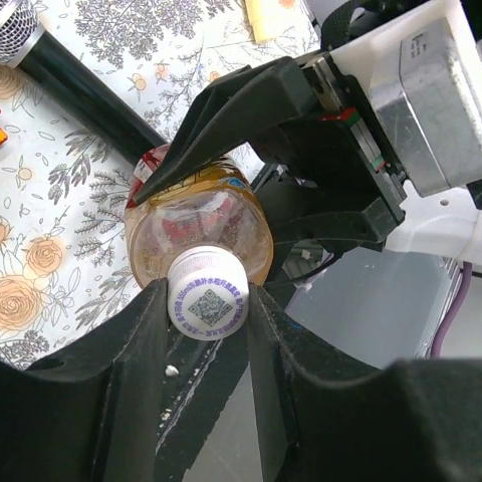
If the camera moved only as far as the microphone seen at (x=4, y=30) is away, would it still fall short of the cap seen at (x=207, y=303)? no
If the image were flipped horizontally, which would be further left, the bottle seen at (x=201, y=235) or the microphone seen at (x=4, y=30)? the bottle
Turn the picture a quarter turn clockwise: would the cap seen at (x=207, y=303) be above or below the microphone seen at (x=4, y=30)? below
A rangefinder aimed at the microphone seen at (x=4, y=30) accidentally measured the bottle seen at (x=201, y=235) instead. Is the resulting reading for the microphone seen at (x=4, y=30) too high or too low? too low
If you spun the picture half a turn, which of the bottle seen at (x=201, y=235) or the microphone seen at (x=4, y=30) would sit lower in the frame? the microphone
